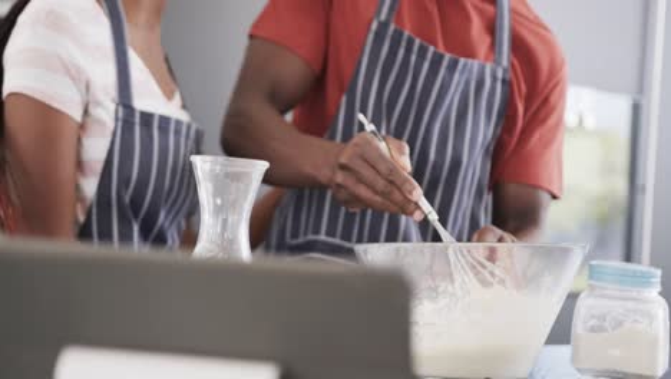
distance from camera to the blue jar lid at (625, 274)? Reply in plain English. The photo places the blue jar lid at (625, 274) at a depth of 1.63 metres.
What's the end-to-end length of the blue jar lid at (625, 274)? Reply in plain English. In real life, the blue jar lid at (625, 274) is about 0.08 metres long.
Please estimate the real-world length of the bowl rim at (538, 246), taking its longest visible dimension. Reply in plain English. The actual length of the bowl rim at (538, 246) is close to 0.27 metres.
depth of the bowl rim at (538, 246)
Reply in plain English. From the lens, the bowl rim at (538, 246) is about 1.58 metres away.
